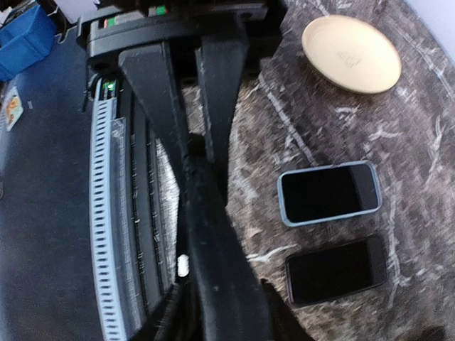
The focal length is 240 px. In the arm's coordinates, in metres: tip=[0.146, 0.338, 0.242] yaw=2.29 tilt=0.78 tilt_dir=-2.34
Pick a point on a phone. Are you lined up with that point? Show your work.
Phone: pixel (330, 273)
Going straight down, the gripper lands at: (236, 265)
Gap right in the picture ~ 0.128 m
Gap up in the picture ~ -0.019 m
Picture right, in the arm's axes = (cos(yaw), sin(yaw)) = (cos(2.29), sin(2.29)) = (-0.659, 0.752)
Picture up, in the arm's axes = (-sin(yaw), cos(yaw)) = (-0.752, -0.659)
Move = gap right * picture right + gap up * picture up = 0.128 * (-0.659, 0.752) + (-0.019) * (-0.752, -0.659) = (-0.070, 0.109) m
Goal = tip + move = (0.146, 0.338) + (-0.070, 0.109) = (0.076, 0.447) m
Distance to move = sqrt((-0.070)**2 + 0.109**2) = 0.130 m
Lined up (within 0.02 m)? 0.130 >= 0.02, so no
